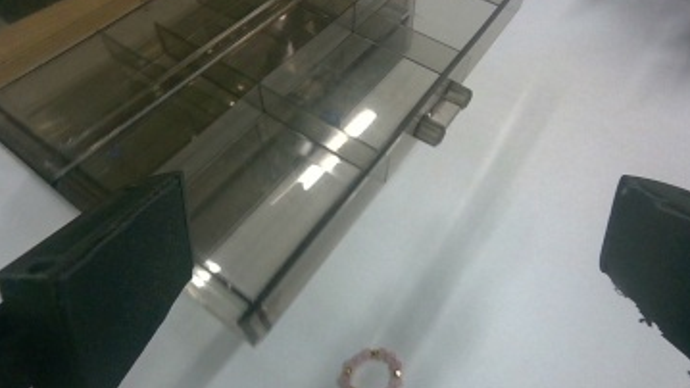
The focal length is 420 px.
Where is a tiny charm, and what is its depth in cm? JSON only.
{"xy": [381, 354], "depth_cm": 20.1}
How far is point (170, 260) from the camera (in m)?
0.079
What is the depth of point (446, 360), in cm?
20.1
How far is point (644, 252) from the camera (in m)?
0.076
